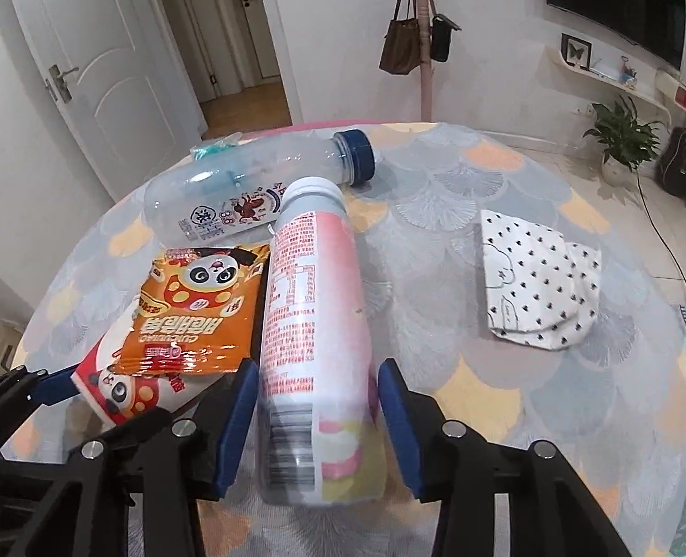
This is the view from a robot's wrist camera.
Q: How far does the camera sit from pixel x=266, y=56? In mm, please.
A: 2464 millimeters
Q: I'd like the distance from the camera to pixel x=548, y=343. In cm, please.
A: 14.6 centimeters
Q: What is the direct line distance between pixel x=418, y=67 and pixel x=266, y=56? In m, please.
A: 2.016 meters
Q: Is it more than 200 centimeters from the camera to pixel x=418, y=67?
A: No
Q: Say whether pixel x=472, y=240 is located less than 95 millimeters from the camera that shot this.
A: No
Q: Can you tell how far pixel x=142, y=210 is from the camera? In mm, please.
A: 262 millimeters
